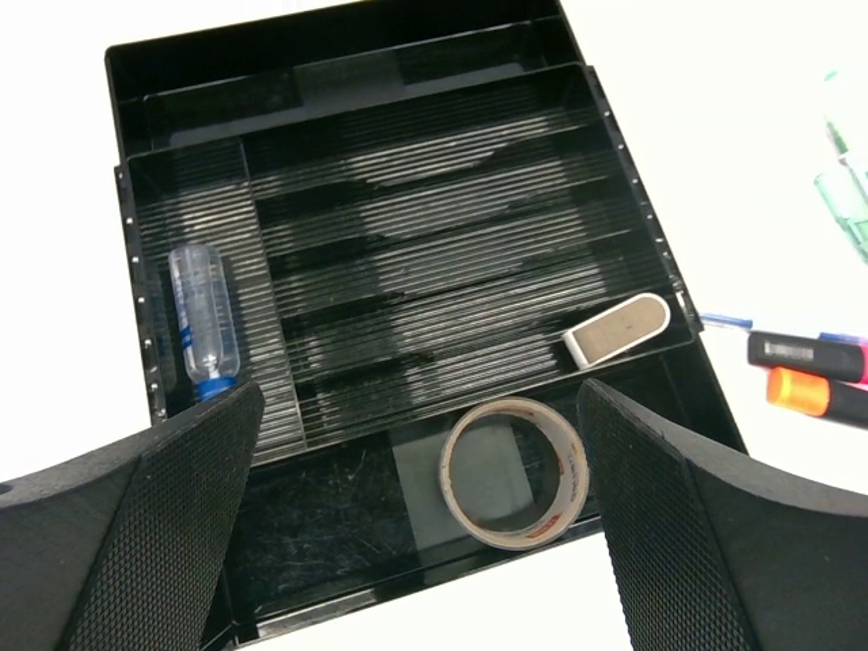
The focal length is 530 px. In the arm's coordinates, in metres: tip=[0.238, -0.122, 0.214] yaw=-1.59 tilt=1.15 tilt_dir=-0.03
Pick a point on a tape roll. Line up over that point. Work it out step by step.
Tape roll: at (577, 488)
Going straight down, the gripper lands at: (415, 462)
Gap right in the image ≈ 0.093 m
Gap up in the image ≈ -0.017 m
Image right, in the arm's axes = (cos(yaw), sin(yaw)) = (cos(-1.59), sin(-1.59)) = (-0.019, -1.000)
Image up, in the arm's axes = (-sin(yaw), cos(yaw)) = (1.000, -0.019)
Move = gap right × image right + gap up × image up = 0.093 × (-0.019, -1.000) + (-0.017) × (1.000, -0.019) = (-0.019, -0.093) m
Target = tip + move = (0.238, -0.122) + (-0.019, -0.093) = (0.219, -0.215) m
Distance to move = √((-0.019)² + (-0.093)²) = 0.095 m
Lined up already (within 0.02 m)? 0.095 ≥ 0.02, so no
